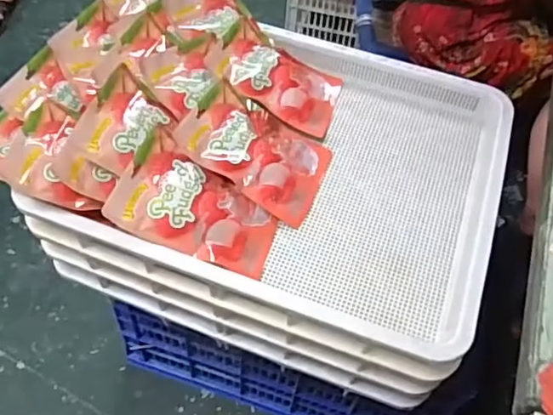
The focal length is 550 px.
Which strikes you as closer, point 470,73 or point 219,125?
point 219,125

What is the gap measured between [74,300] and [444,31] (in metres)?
1.058

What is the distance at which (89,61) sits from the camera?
0.796 m

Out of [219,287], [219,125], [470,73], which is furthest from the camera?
[470,73]

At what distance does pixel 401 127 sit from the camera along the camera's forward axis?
2.964ft

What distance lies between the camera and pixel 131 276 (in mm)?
779

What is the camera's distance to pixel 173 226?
708 millimetres

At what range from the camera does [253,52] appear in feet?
2.928

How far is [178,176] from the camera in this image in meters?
0.732

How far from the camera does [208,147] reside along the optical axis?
76.7 cm

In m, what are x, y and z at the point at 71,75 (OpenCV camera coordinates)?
(-0.292, -0.189, 0.783)

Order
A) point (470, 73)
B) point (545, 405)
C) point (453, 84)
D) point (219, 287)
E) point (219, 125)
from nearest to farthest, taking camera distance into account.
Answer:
point (545, 405) < point (219, 287) < point (219, 125) < point (453, 84) < point (470, 73)

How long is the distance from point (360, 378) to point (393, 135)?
0.383 metres

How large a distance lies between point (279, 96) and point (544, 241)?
1.442ft

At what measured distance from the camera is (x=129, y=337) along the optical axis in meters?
1.146

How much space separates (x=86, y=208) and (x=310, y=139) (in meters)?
0.350

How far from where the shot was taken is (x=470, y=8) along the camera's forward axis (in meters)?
1.089

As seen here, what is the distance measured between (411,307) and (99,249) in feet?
1.389

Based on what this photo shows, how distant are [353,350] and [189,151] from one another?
0.341 metres

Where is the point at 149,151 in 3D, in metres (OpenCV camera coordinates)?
(-0.171, -0.075, 0.736)

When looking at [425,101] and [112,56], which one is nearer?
[112,56]

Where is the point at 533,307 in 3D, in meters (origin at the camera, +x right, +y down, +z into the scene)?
(0.332, 0.129, 0.708)

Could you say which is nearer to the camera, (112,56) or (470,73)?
(112,56)
